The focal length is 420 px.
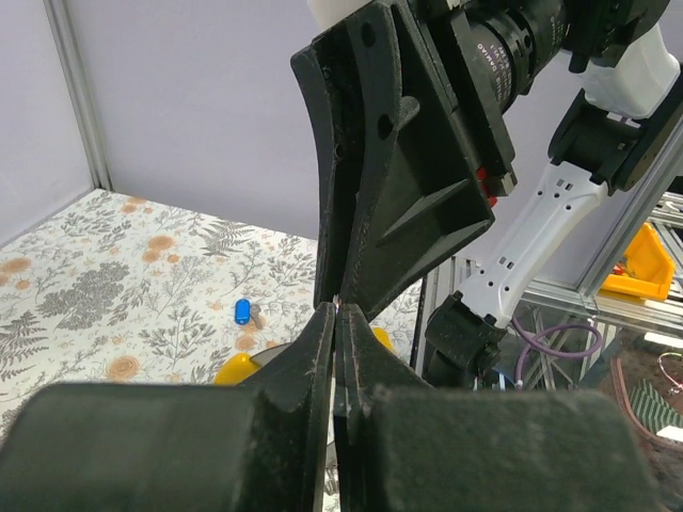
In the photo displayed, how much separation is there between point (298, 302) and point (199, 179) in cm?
37.6

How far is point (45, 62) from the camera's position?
0.72 m

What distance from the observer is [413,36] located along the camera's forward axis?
0.476 ft

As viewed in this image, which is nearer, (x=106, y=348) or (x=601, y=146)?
(x=601, y=146)

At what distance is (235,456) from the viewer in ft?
0.10

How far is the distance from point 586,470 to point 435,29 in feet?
0.54

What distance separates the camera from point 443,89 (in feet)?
0.51

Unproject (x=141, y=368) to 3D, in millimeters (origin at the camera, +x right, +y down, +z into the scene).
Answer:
(-267, 140, 542)

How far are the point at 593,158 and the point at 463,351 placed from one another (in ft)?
0.82

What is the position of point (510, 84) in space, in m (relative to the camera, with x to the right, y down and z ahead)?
(0.077, -0.082, 0.190)

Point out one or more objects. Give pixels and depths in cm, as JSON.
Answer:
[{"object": "blue-tagged key", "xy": [243, 312], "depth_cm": 62.9}]

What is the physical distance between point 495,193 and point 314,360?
0.418 ft

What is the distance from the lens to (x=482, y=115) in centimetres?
16.8

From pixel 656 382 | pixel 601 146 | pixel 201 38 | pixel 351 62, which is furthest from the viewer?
pixel 201 38

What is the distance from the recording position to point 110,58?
74.9 centimetres

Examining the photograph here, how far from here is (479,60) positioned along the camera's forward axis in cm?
16.1

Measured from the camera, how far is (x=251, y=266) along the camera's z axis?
733mm

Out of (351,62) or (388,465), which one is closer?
(388,465)
